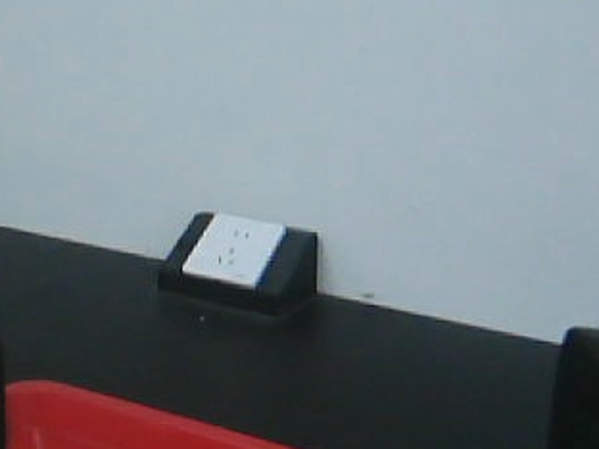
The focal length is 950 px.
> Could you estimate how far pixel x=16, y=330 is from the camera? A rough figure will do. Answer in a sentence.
Along the camera's viewing axis, pixel x=16, y=330 is 91 cm out.
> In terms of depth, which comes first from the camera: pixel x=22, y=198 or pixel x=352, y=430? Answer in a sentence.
Of pixel x=22, y=198 and pixel x=352, y=430, the one in front from the camera's view is pixel x=352, y=430.
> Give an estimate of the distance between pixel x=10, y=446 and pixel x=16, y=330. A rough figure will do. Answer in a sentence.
The 3D distance between pixel x=10, y=446 and pixel x=16, y=330 comes to 22 cm.
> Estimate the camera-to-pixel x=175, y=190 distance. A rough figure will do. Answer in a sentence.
Seen from the camera, pixel x=175, y=190 lies at a depth of 109 cm.
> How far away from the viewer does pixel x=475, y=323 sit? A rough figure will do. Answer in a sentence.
Pixel x=475, y=323 is at a depth of 97 cm.
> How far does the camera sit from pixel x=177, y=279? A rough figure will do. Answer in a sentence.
Pixel x=177, y=279 is at a depth of 100 cm.
